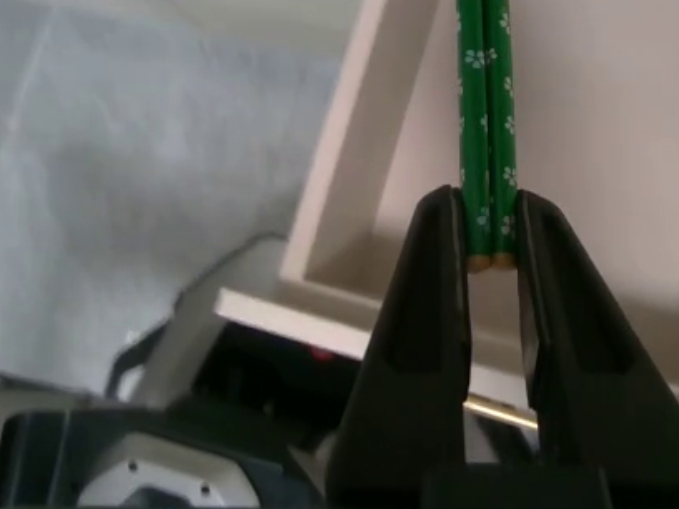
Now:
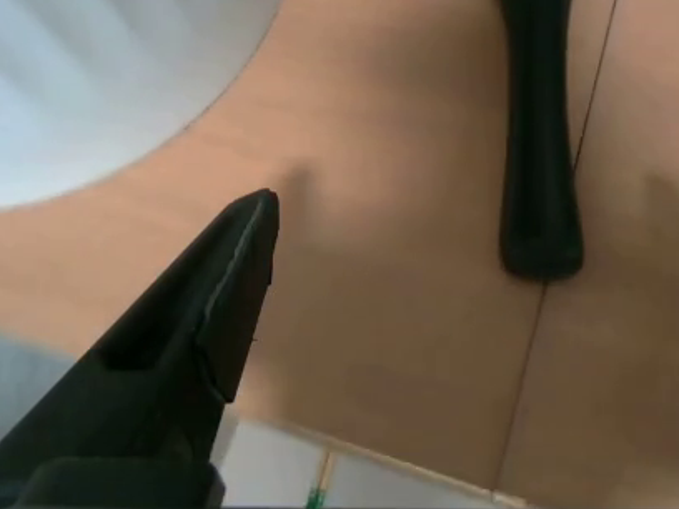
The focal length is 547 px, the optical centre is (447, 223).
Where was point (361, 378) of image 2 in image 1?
out of view
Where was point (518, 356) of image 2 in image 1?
out of view
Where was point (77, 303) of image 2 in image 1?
out of view
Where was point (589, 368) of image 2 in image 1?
out of view
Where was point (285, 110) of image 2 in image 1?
out of view
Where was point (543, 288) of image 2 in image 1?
out of view
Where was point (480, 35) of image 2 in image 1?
out of view
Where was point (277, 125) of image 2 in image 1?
out of view
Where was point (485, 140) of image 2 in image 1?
out of view
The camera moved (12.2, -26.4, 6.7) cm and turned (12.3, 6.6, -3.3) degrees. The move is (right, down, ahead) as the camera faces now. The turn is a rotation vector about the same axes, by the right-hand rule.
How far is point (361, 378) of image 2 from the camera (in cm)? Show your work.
Same point in image 1: out of view, so can't triangulate
Depth ≈ 14.9 cm
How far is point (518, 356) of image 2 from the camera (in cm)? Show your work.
Same point in image 1: out of view, so can't triangulate
Depth ≈ 15.1 cm
